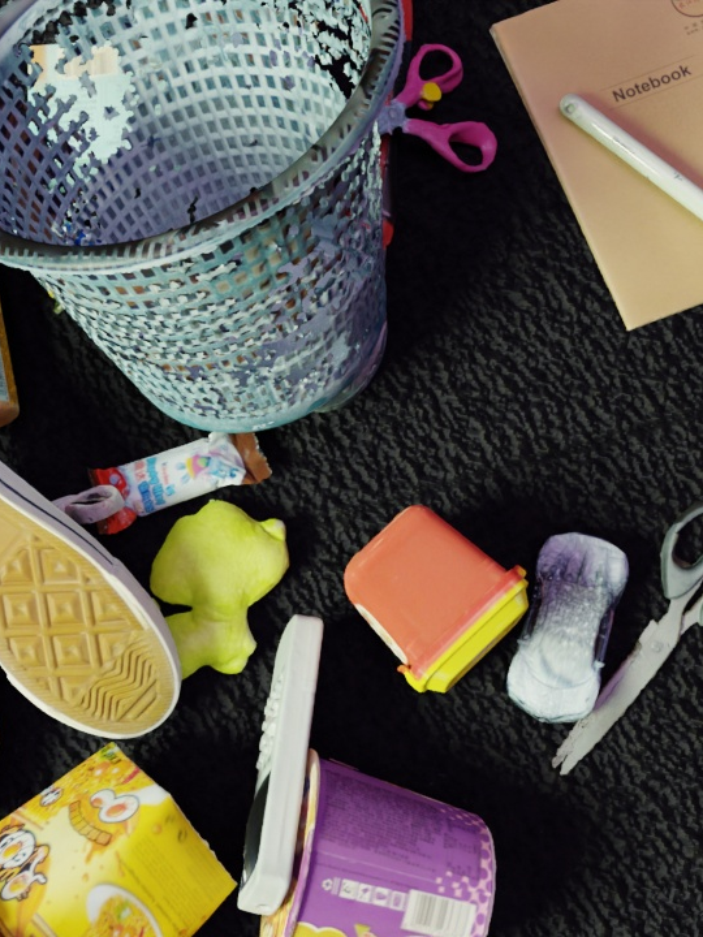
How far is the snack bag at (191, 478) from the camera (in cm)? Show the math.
Edge pixels: (94, 524), (271, 470)
Real size ≈ 10.7 cm
Size in the image = √((271 − 94)² + (524 − 470)²) = 185 px
Focal length ≈ 1190 px
Distance = focal length × real size ÷ size in the image = 1190 × 10.7 ÷ 185 = 68.8 cm
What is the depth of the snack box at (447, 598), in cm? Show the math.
Edge pixels: (379, 531), (491, 649)
Real size ≈ 8.6 cm
Size in the image = √((491 − 379)² + (649 − 531)²) = 163 px
Distance = focal length × real size ÷ size in the image = 1190 × 8.6 ÷ 163 = 62.8 cm
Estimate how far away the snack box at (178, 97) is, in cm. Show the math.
Edge pixels: (14, 78), (334, 114)
Real size ≈ 19.3 cm
Size in the image = √((334 − 14)² + (114 − 78)²) = 322 px
Distance = focal length × real size ÷ size in the image = 1190 × 19.3 ÷ 322 = 71.3 cm
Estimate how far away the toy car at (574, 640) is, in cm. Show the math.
Edge pixels: (590, 535), (543, 722)
Real size ≈ 10.5 cm
Size in the image = √((590 − 543)² + (722 − 535)²) = 193 px
Distance = focal length × real size ÷ size in the image = 1190 × 10.5 ÷ 193 = 64.7 cm
